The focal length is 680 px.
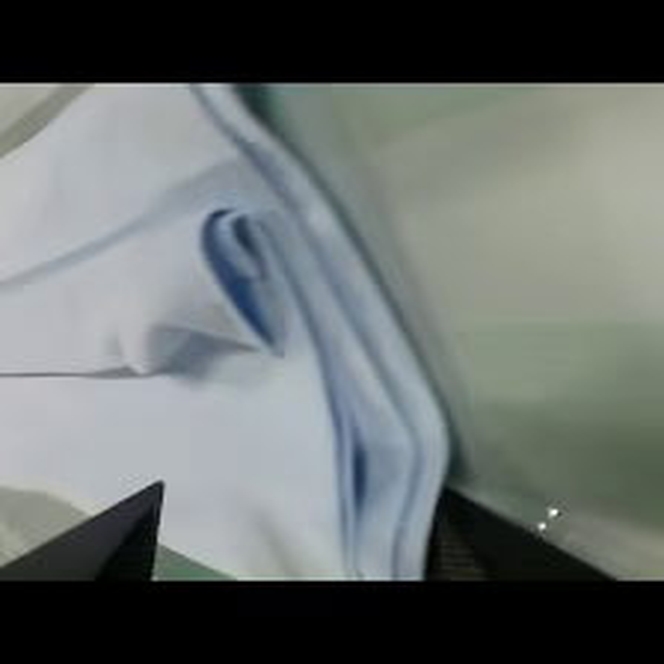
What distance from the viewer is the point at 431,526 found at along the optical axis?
0.185 meters

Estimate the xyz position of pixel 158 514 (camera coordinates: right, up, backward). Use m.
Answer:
(-0.036, -0.040, -0.187)

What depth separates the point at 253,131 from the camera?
160mm

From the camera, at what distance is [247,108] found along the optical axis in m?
0.160

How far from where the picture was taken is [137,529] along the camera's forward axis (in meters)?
0.168

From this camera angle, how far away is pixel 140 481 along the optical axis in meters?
0.263

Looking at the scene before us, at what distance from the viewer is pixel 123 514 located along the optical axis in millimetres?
168

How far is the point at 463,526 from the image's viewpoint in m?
0.166

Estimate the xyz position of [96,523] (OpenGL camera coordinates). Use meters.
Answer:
(-0.046, -0.037, -0.161)

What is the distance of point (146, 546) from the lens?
0.584ft

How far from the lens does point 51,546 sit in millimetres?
147

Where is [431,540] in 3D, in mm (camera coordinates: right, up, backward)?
(39, -47, -186)
